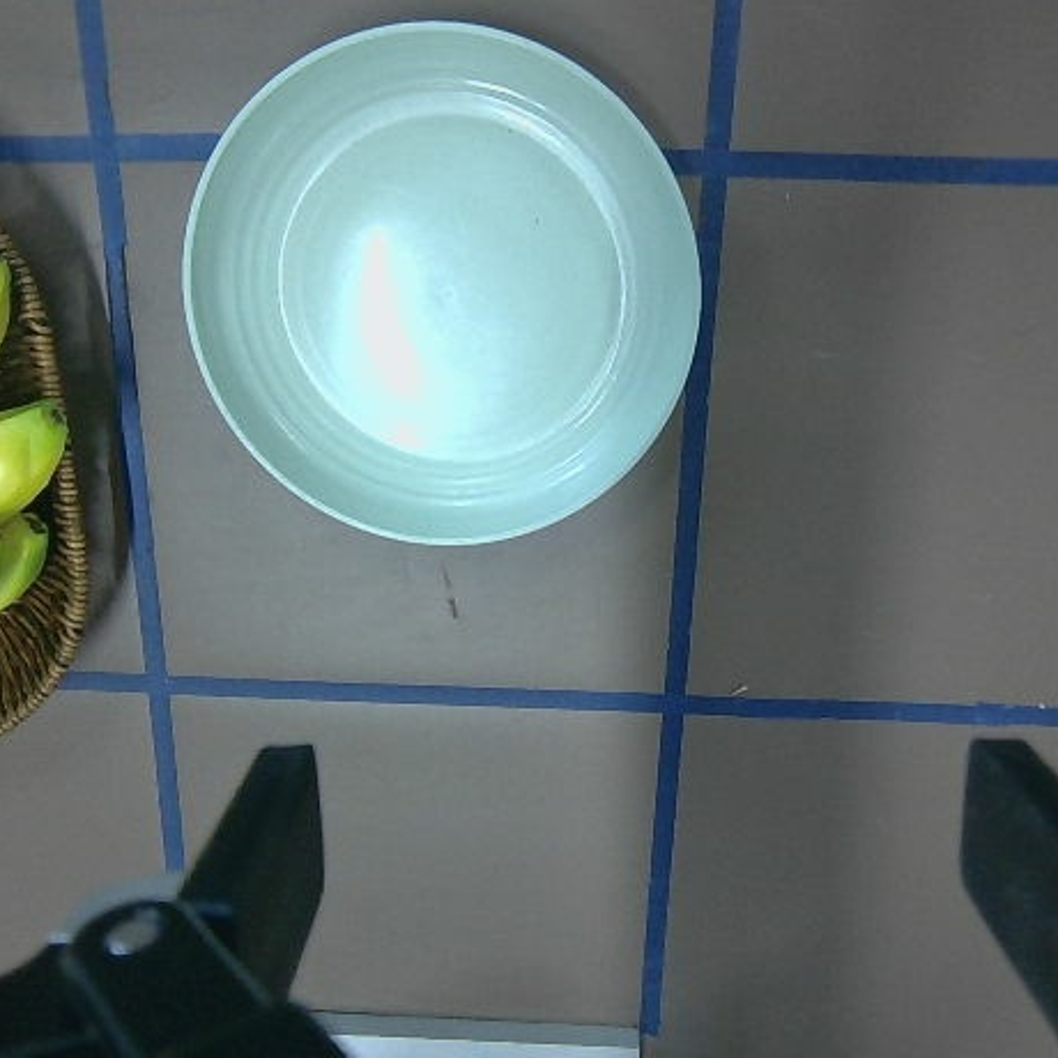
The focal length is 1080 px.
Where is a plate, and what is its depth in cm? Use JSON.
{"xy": [440, 254], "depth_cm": 42.1}
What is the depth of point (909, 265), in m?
0.424
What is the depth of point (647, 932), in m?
0.532
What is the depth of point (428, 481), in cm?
44.4
